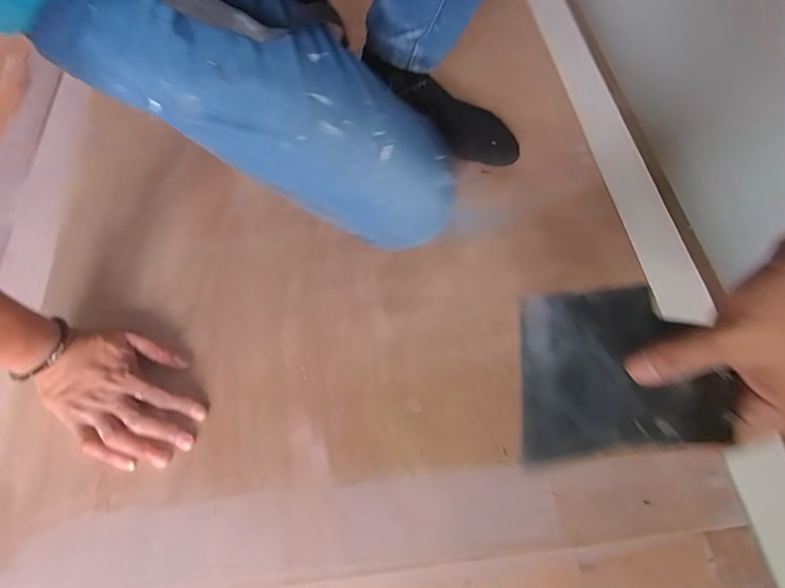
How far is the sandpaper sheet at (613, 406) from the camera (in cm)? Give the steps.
Edges: (521, 383), (741, 383)
True size ~ 15.3 cm
Size in the image = 741 - 521 = 220 px
Focal length ~ 450 px
Distance from the camera = focal length * true size / size in the image = 450 * 15.3 / 220 = 31.3 cm
